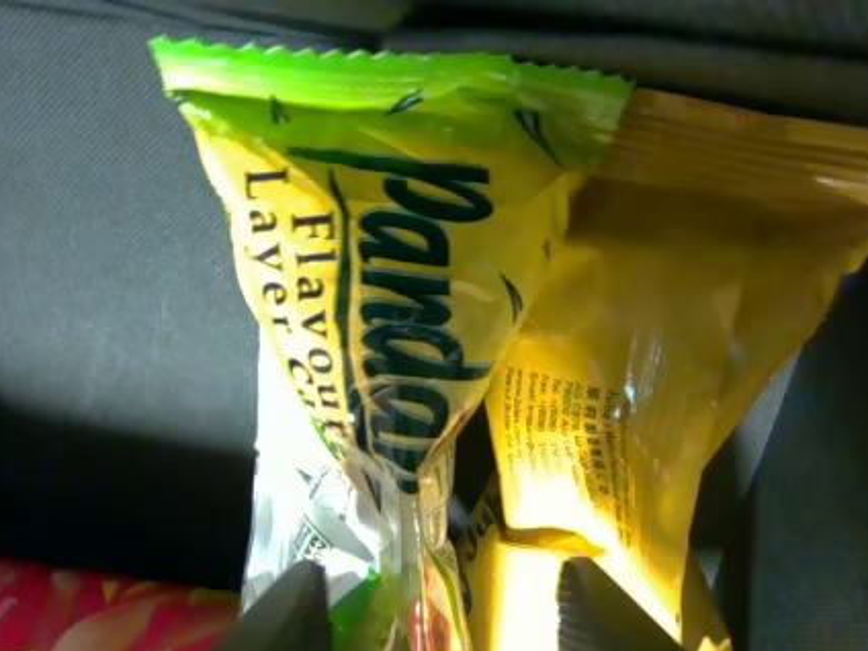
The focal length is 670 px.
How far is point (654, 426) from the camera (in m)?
0.103
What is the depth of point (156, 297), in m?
0.137
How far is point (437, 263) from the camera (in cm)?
8.2
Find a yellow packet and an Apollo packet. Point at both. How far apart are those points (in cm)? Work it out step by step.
Yellow packet: pixel (742, 203), depth ≈ 9.3 cm
Apollo packet: pixel (396, 164), depth ≈ 7.8 cm
Difference in the image plane ≈ 4.8 cm
Depth difference = 9.3 - 7.8 = 1.5 cm
Distance = √(difference in the image plane² + depth difference²) = √(4.8² + 1.5²) = 5.0 cm
